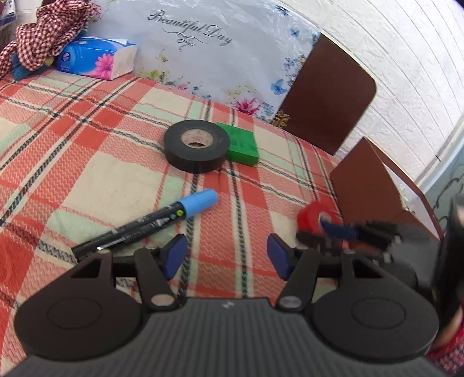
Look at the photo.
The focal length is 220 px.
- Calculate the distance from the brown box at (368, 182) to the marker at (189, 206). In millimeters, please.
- 271 millimeters
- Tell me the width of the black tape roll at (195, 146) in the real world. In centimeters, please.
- 7 centimeters
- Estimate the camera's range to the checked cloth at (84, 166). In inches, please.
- 7 inches
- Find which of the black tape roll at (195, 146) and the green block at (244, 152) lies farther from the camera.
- the green block
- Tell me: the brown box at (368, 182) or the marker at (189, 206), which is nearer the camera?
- the marker
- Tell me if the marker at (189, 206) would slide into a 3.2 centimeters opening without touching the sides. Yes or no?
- yes
